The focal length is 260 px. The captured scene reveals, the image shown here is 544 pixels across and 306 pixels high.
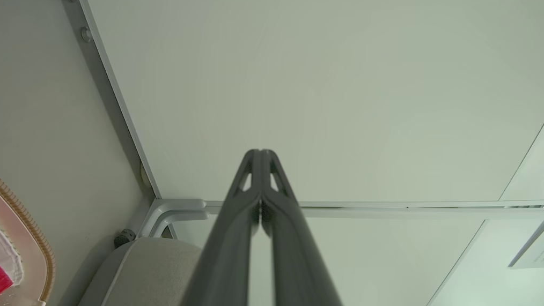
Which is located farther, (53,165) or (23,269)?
(53,165)

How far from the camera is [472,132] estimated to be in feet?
2.395

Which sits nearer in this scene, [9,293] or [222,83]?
[9,293]

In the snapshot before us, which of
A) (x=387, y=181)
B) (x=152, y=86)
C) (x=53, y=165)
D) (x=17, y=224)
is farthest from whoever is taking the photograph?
(x=387, y=181)

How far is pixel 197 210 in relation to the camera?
907mm

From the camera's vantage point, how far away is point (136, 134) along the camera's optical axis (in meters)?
0.764

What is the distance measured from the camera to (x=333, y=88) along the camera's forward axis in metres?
0.687

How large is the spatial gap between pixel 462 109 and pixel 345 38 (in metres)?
0.364

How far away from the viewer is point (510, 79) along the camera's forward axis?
25.66 inches

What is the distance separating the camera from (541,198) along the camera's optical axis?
2.776 feet

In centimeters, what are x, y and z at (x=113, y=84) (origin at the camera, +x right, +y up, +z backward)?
(-43.4, 19.0, -68.4)

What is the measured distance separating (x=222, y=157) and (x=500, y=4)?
0.763m

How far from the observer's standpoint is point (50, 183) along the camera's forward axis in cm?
55.6

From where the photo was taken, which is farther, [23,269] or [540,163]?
[540,163]

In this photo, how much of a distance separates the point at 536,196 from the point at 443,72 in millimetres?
583

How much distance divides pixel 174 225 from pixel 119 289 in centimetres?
35.1

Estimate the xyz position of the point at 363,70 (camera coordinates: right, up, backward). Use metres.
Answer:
(0.224, 0.203, -0.659)

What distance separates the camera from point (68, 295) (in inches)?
22.32

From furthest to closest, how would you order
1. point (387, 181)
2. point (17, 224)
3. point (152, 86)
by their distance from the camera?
1. point (387, 181)
2. point (152, 86)
3. point (17, 224)

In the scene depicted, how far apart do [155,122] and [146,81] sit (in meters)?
0.121

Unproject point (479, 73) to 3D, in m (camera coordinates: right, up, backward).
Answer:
(0.499, 0.192, -0.646)

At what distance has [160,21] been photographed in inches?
24.04

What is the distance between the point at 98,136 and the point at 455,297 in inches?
61.86
